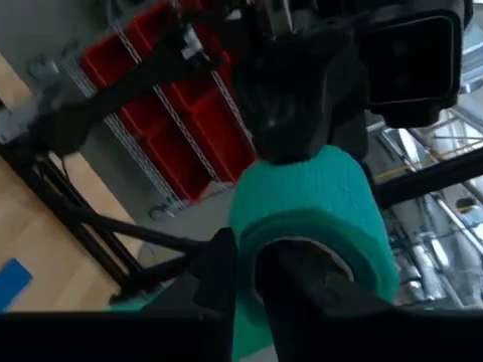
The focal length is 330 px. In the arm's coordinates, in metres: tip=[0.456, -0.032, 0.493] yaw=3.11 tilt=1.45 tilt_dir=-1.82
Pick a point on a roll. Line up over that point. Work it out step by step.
Roll: at (310, 216)
Spot straight below the gripper: (246, 240)
Error right in the image ~ -0.007 m, after correcting for the viewing angle (in raw pixels, the point is right of the landing spot)
Error up in the image ~ -0.007 m, after correcting for the viewing angle (in raw pixels, the point is above the landing spot)
Image right, in the arm's axes = (cos(yaw), sin(yaw)) = (cos(3.11), sin(3.11)) = (-1.000, 0.032)
Image up, in the arm's axes = (-sin(yaw), cos(yaw)) = (-0.032, -1.000)
Move = error right * image right + error up * image up = -0.007 * (-1.000, 0.032) + (-0.007) * (-0.032, -1.000) = (0.007, 0.007) m
Target = tip + move = (0.456, -0.032) + (0.007, 0.007) = (0.463, -0.025) m
Distance to move = sqrt(0.007**2 + 0.007**2) = 0.010 m
Lined up before the move (within 0.02 m)? 0.010 < 0.02, so yes
